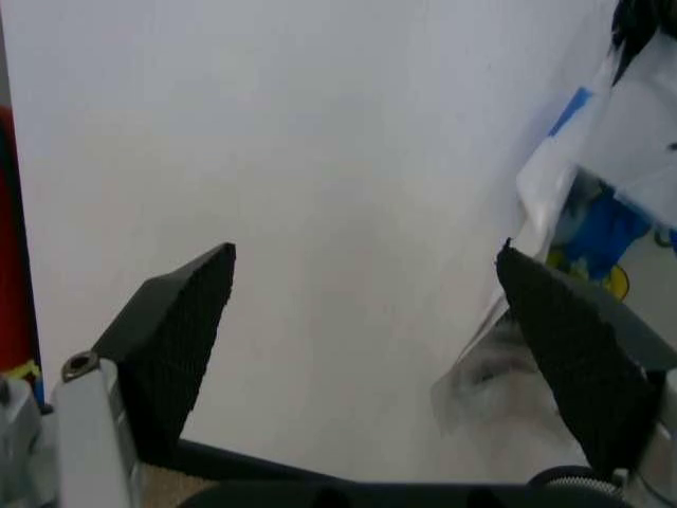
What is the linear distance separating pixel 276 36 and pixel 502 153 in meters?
0.312

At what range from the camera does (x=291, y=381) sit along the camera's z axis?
1.755 ft

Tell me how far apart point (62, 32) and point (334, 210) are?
413 mm

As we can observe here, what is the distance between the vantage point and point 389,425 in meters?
0.532

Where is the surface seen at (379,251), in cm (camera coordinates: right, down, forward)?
(6.1, -0.5, 48.1)

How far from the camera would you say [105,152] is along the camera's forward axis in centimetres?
49.3

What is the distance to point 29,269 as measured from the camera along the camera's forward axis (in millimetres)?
552

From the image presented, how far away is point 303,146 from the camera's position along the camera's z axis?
1.521 ft

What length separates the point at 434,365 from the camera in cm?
50.6

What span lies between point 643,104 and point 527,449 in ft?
1.193

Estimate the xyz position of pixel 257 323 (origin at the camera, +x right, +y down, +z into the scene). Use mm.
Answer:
(-119, 77, 522)

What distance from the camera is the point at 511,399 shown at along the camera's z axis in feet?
1.563

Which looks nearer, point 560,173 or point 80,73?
point 560,173

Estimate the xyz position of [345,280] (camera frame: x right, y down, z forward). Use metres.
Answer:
(0.014, 0.027, 0.495)

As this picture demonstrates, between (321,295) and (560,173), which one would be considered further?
(321,295)

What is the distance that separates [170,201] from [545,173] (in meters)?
0.490

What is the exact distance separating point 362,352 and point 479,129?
0.924 ft

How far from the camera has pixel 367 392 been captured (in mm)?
525

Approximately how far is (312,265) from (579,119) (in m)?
0.349

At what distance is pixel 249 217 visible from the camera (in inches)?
19.30
